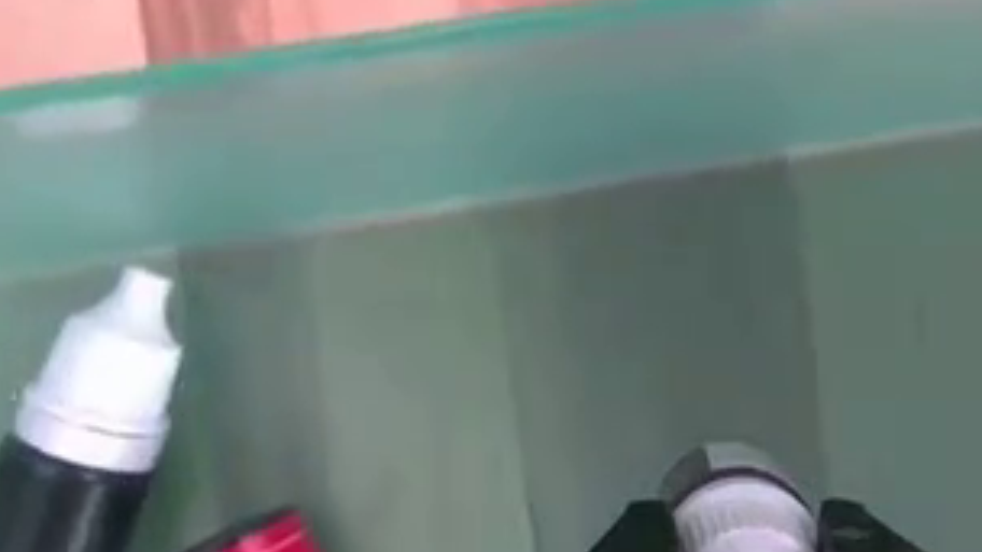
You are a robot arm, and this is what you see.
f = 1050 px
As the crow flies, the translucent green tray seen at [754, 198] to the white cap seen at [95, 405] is 0.09 meters.
